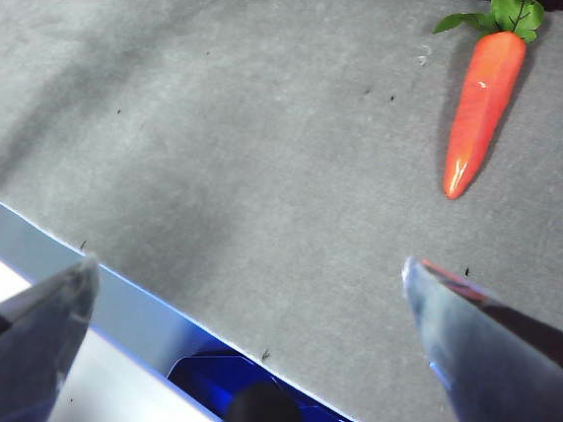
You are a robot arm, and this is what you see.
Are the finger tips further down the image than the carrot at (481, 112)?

Yes.

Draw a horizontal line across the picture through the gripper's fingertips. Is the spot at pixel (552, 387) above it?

No.

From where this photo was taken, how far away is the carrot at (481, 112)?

Roughly 13.4 inches.

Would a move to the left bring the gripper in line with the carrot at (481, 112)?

no

